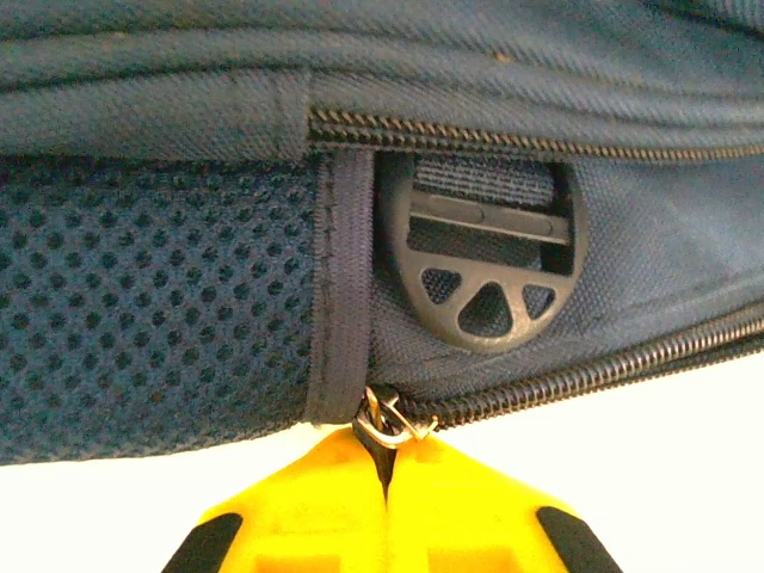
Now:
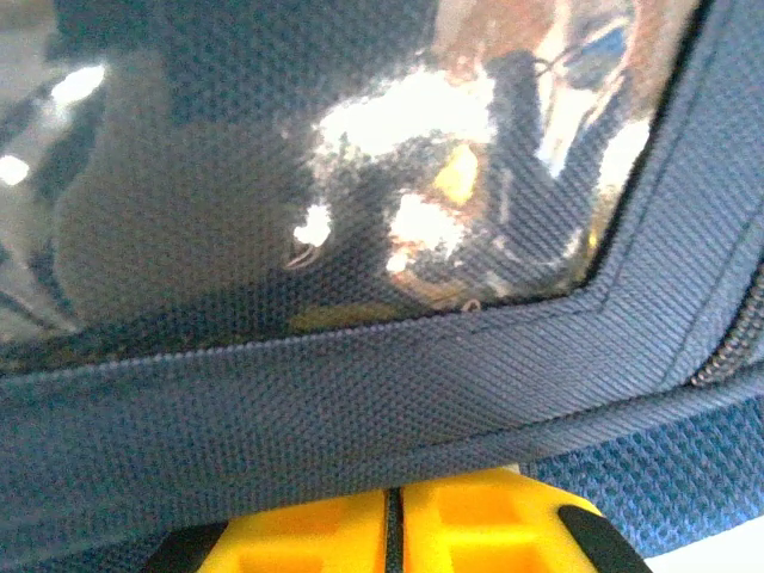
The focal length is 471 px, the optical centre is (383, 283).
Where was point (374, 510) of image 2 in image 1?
moved
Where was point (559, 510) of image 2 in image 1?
on the gripper
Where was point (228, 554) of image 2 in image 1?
on the gripper
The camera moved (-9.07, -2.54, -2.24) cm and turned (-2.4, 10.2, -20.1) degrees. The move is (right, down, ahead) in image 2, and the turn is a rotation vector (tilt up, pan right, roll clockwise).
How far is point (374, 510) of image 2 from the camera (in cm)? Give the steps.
Match in image 1: it moved, so can't triangulate
Estimated depth ≈ 6.5 cm
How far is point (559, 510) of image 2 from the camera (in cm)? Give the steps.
Match in image 1: it moves with the camera, so can't triangulate
Estimated depth ≈ 6.3 cm
